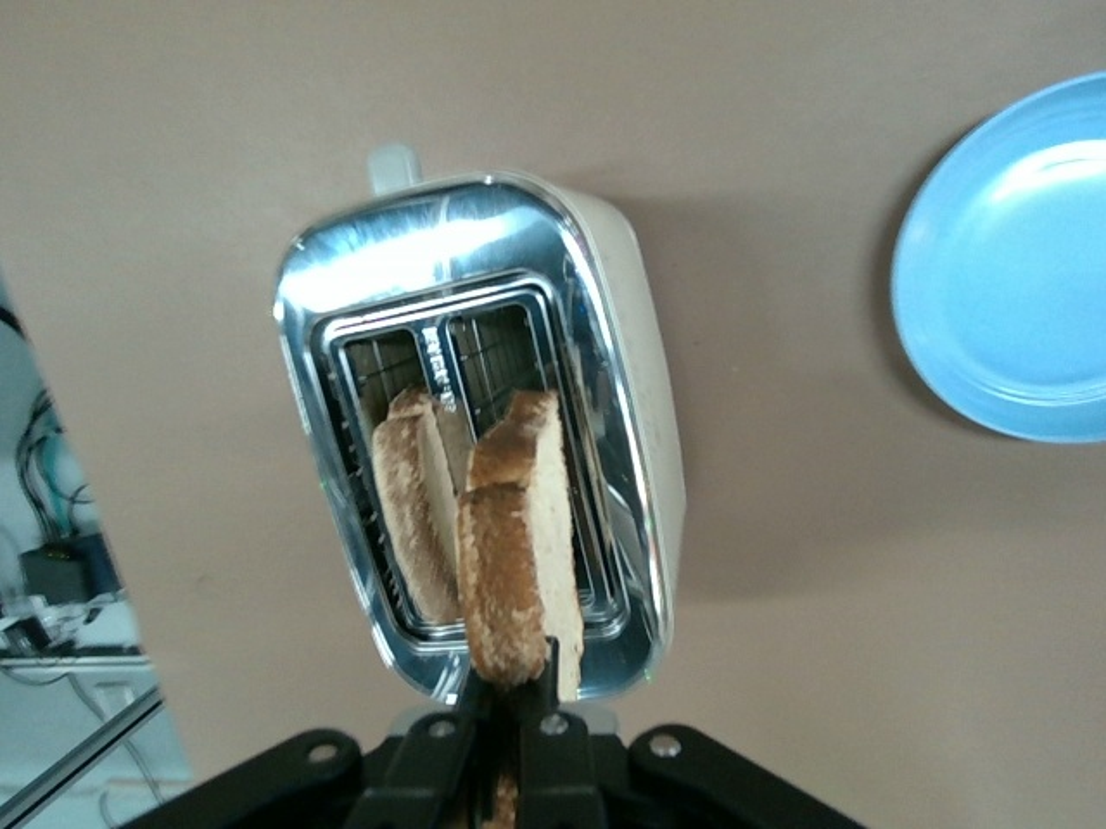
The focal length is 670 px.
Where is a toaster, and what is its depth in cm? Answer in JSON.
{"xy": [481, 285], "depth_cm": 27.6}
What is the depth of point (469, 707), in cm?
12.8
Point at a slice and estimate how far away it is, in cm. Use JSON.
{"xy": [521, 600], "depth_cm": 14.9}
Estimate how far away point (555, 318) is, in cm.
27.6
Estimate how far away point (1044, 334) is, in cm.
39.0
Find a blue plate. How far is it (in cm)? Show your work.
Location: (999, 254)
Endpoints: (998, 114), (998, 430)
Size in pixels = 430 − 114 = 316 px
Real size ≈ 17.9 cm
Depth = focal length × real size / size in pixels = 670 × 17.9 / 316 = 38.0 cm
